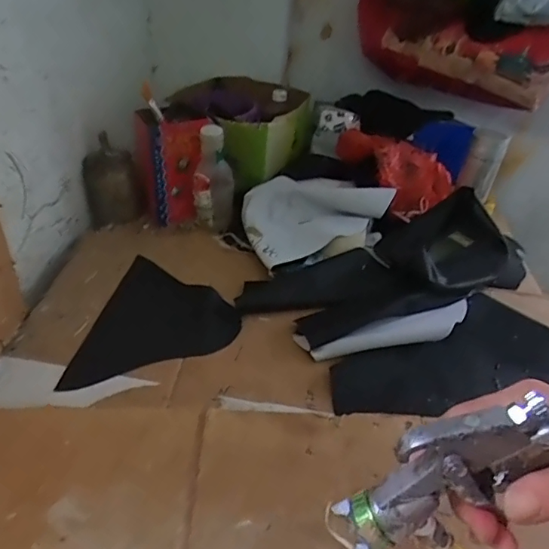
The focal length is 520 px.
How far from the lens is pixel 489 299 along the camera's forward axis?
2.708 feet

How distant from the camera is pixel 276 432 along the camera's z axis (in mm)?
615

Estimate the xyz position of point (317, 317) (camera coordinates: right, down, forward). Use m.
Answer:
(0.066, 0.065, 0.786)

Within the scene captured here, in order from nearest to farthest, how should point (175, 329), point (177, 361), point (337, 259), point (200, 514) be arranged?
point (200, 514) < point (177, 361) < point (175, 329) < point (337, 259)

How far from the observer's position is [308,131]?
1.079 m

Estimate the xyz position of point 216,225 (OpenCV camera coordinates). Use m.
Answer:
(-0.107, -0.089, 0.946)

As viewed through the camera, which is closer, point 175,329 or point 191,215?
point 175,329

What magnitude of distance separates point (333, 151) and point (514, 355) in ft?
1.784

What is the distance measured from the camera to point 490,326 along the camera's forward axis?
76.2 cm

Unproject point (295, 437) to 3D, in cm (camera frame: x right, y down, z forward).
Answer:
(2.5, 19.2, 61.2)

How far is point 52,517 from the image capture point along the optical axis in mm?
518

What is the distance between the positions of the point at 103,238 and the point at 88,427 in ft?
1.269

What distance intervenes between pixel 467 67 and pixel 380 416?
2.721 feet

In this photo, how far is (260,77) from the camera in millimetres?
1411

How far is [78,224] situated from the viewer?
93.2cm

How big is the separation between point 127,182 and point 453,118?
0.795m

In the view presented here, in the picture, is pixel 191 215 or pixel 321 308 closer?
pixel 321 308

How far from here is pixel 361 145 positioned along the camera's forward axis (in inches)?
38.86

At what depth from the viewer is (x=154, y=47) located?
1111 mm

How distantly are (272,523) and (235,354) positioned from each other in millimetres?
246

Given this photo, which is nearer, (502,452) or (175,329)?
(502,452)

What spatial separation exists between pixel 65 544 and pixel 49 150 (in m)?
0.550

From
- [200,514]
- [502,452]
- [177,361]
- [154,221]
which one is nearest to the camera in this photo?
[502,452]
